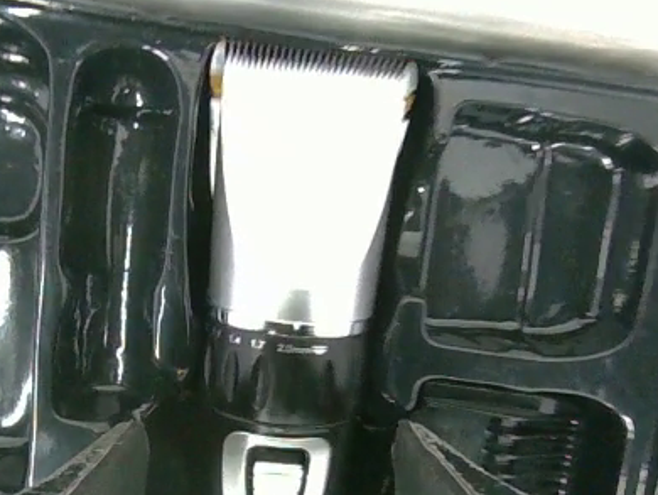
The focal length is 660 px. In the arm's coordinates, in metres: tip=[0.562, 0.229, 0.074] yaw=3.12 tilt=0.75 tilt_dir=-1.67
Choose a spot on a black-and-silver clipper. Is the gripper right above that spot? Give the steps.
Black-and-silver clipper: at (306, 122)
Spot straight below the gripper: (269, 437)
Error right in the image ≈ 0.008 m
Error up in the image ≈ 0.068 m
Image right, in the arm's axes = (cos(yaw), sin(yaw)) = (cos(3.12), sin(3.12)) = (-1.000, 0.022)
Image up, in the arm's axes = (-sin(yaw), cos(yaw)) = (-0.022, -1.000)
Move = error right × image right + error up × image up = 0.008 × (-1.000, 0.022) + 0.068 × (-0.022, -1.000) = (-0.009, -0.068) m
New position = tip + move = (0.562, 0.229) + (-0.009, -0.068) = (0.553, 0.161) m
Length of the move = √((-0.009)² + (-0.068)²) = 0.069 m
Lined up (within 0.02 m)? 0.069 ≥ 0.02, so no
